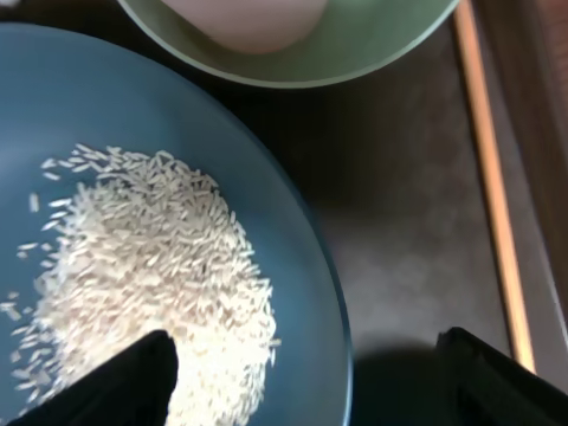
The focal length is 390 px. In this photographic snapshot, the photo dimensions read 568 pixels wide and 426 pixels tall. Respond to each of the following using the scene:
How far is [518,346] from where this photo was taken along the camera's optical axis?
0.16 metres

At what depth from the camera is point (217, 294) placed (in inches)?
6.19

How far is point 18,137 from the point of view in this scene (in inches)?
5.90

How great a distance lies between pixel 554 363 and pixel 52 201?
22.1 centimetres

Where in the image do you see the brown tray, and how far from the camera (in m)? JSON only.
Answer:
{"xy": [395, 213], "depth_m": 0.157}

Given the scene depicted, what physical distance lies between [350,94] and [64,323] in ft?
0.50

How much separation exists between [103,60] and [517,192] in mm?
157

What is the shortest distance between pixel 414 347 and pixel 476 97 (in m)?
0.11

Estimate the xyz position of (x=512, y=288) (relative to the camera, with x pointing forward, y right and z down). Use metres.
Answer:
(0.155, 0.096, 0.031)

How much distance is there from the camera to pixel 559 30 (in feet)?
0.49

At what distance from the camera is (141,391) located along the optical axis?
80 mm

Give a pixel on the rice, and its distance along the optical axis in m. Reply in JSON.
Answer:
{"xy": [147, 284], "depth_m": 0.158}

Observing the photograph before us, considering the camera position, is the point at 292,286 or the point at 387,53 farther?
the point at 292,286

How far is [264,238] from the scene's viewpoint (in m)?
0.15

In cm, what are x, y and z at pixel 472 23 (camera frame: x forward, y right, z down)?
(14.6, 7.4, -7.4)

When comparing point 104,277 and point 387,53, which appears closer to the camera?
point 387,53

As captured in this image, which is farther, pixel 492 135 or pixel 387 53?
pixel 492 135

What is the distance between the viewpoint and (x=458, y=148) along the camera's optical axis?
15.3 centimetres

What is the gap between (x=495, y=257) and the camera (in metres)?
0.16
